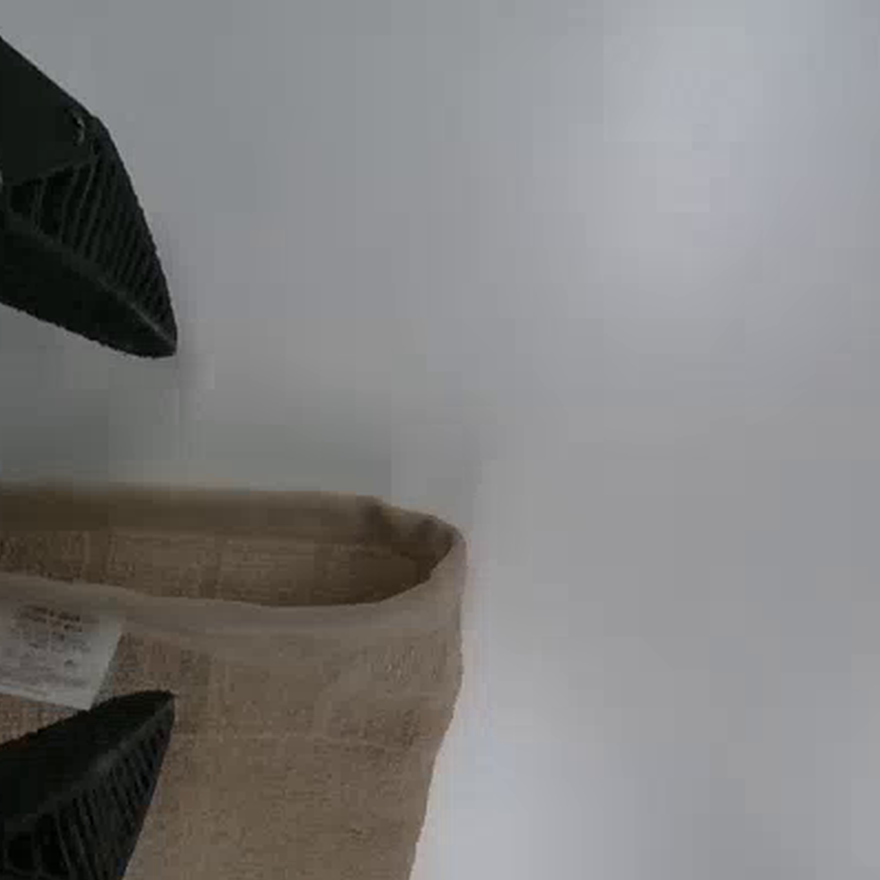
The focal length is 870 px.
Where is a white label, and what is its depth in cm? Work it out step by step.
Position in the image: (38, 653)
Opposite edges: (26, 696), (44, 609)
Span in pixels = √((44 − 26)² + (696 − 609)²) = 89 px
True span ≈ 2.0 cm
Distance from the camera = focal length × true span / span in pixels = 870 × 2.0 / 89 = 19.6 cm
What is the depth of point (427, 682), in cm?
25.3
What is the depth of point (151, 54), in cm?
18.6
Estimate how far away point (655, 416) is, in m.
0.287
